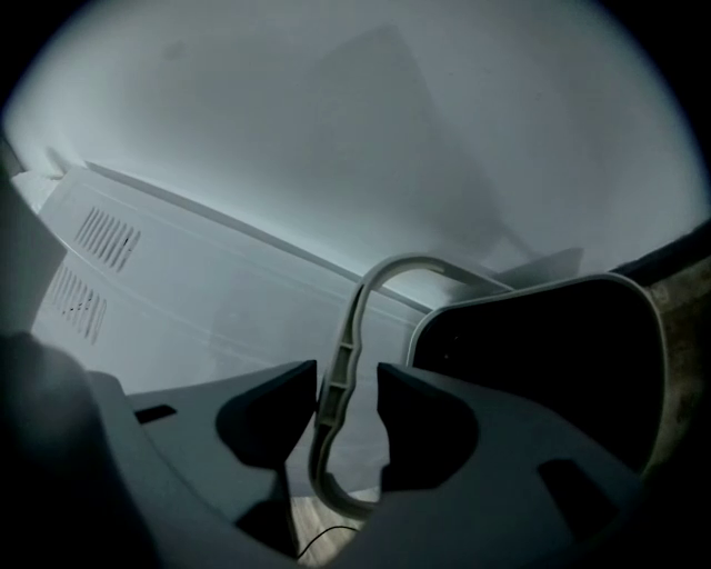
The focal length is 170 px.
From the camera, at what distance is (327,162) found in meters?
0.093

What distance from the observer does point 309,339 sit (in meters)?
0.171

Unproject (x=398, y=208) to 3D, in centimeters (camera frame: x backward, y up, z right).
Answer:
(-11.4, 5.6, 3.3)

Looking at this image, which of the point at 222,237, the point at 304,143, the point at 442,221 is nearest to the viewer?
the point at 304,143

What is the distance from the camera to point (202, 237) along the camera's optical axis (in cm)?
13.8

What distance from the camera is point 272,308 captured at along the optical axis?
0.160 metres

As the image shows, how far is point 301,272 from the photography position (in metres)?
0.176

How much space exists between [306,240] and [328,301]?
70 millimetres

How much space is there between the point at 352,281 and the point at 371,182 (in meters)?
0.118

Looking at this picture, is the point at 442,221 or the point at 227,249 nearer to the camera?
the point at 442,221

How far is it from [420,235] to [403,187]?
1.76 inches

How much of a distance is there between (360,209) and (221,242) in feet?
0.471

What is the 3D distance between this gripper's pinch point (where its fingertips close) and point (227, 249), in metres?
0.156

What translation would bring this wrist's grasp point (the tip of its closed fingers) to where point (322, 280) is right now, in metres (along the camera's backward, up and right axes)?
(-0.078, 0.058, -0.026)

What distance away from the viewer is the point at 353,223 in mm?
135

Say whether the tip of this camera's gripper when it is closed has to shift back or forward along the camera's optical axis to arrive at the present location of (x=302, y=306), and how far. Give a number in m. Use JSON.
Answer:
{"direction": "forward", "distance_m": 0.066}

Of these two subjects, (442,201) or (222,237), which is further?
(222,237)

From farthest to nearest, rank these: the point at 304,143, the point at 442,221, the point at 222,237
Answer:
the point at 222,237, the point at 442,221, the point at 304,143

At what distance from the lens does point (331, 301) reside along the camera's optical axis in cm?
18.7

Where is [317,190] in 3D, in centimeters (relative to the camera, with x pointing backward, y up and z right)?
(-11.3, 6.9, -2.6)

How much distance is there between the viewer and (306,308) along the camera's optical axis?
174mm

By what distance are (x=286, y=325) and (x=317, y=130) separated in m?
0.164

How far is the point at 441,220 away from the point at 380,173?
0.188ft

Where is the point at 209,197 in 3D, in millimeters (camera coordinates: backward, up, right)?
(-124, 86, -141)

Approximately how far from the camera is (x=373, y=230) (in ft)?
0.450

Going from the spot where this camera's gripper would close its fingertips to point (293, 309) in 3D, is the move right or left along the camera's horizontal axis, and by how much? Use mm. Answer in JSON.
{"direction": "left", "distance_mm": 54}
